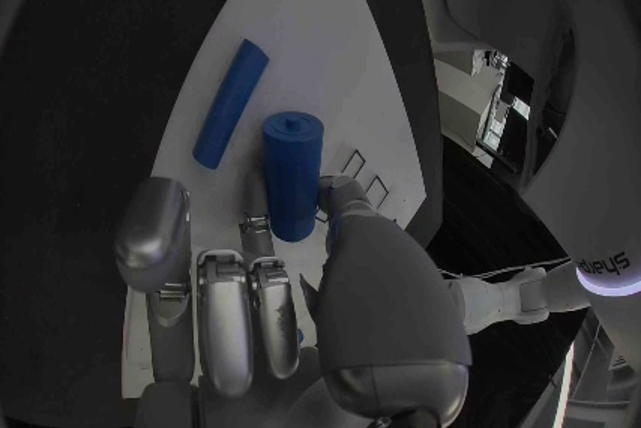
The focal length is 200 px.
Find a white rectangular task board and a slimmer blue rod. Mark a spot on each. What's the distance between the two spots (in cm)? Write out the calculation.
White rectangular task board: pixel (306, 8), depth ≈ 8.2 cm
Slimmer blue rod: pixel (230, 101), depth ≈ 7.7 cm
Offset in the image plane ≈ 6.0 cm
Depth offset = 8.2 - 7.7 = 0.5 cm
Total distance = √(offset in the image plane² + depth offset²) = √(6.0² + 0.5²) = 6.0 cm
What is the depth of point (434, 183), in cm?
35.0
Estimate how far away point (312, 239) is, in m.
0.198
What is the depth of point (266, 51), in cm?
8.6
